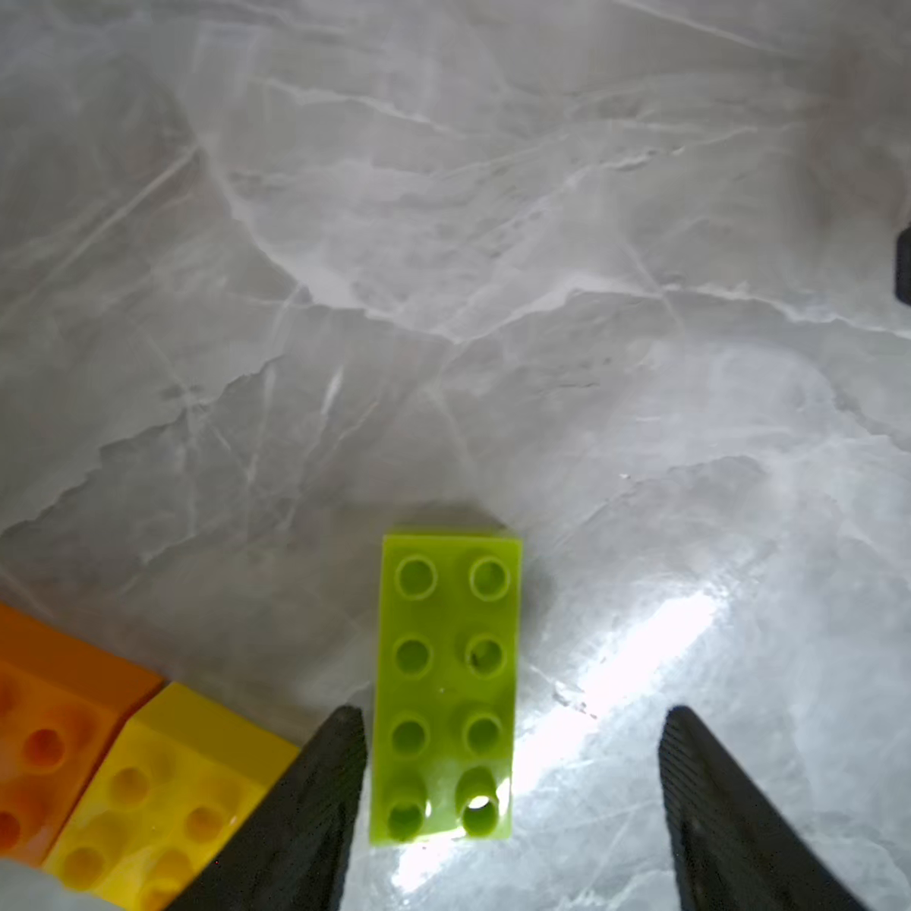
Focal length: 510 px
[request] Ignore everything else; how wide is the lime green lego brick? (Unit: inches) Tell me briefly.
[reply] It's about 1.2in across.
